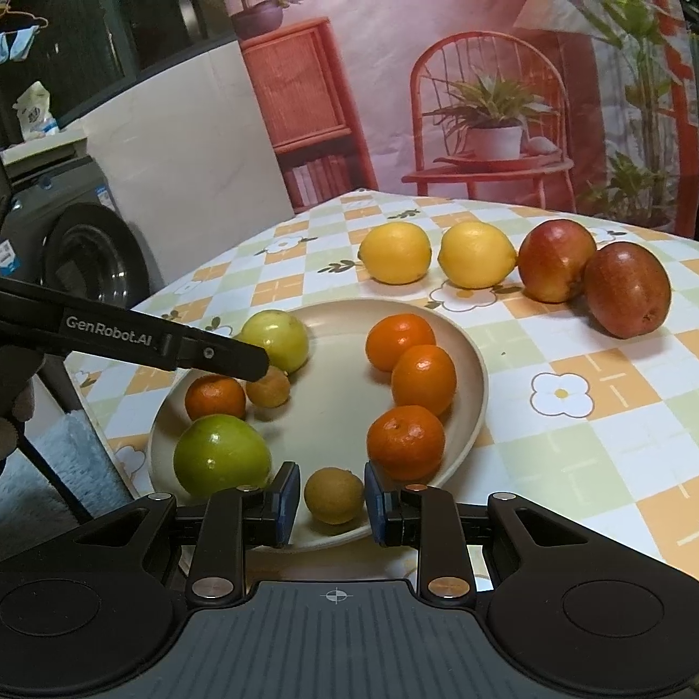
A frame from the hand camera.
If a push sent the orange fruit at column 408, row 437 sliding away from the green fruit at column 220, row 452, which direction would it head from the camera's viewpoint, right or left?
Right.
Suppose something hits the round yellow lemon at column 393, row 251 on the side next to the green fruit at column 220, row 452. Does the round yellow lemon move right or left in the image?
Right.
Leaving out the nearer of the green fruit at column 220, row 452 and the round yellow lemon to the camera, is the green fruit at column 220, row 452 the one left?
No.
